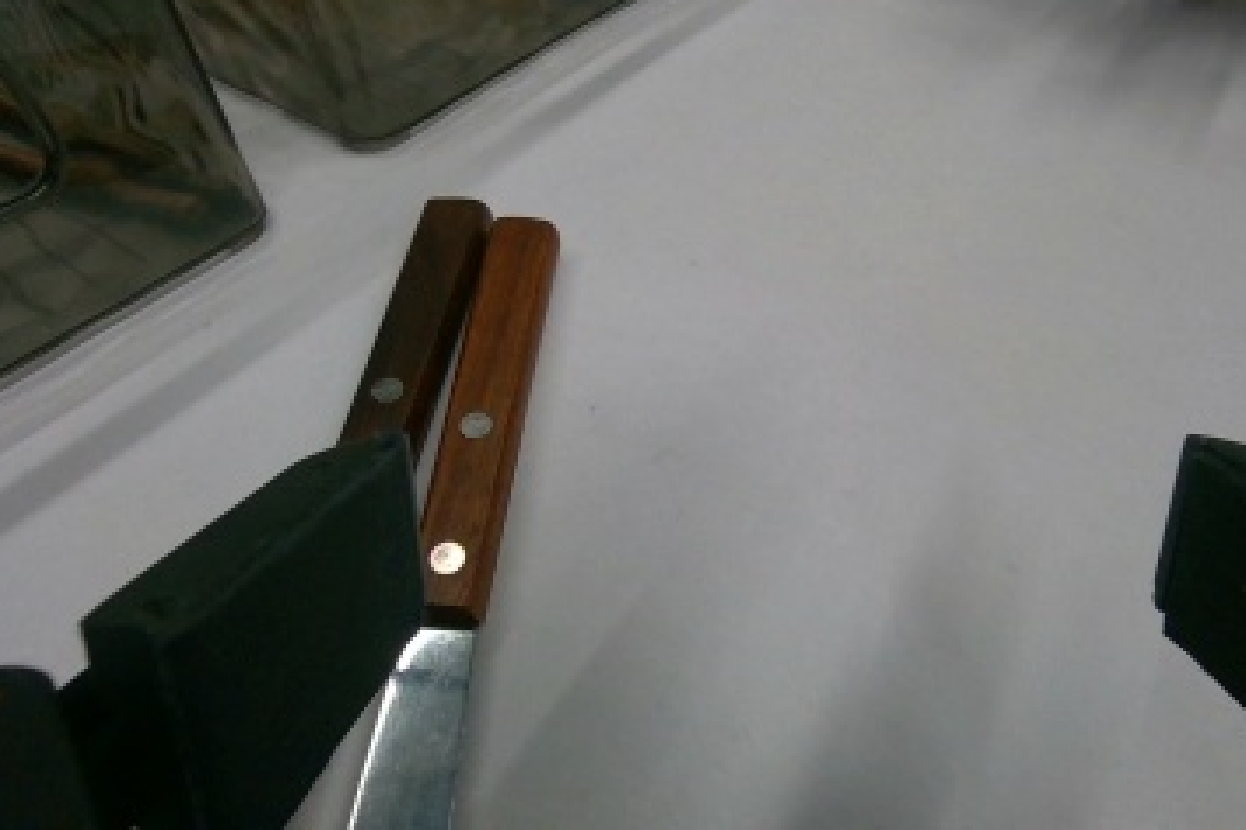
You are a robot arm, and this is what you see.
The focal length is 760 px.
sensor-to-brown wooden handle located at (481, 429) distance - 14 centimeters.
